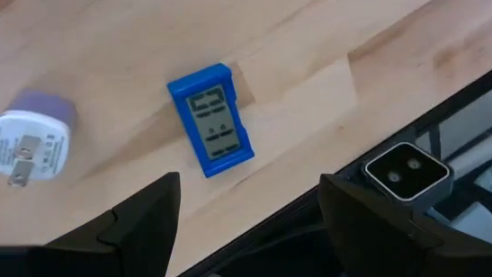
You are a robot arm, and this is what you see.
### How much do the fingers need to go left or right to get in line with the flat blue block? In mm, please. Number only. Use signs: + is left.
+16

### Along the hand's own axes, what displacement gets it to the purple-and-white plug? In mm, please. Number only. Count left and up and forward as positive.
+90, +14, +15

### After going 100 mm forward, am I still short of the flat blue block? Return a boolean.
false

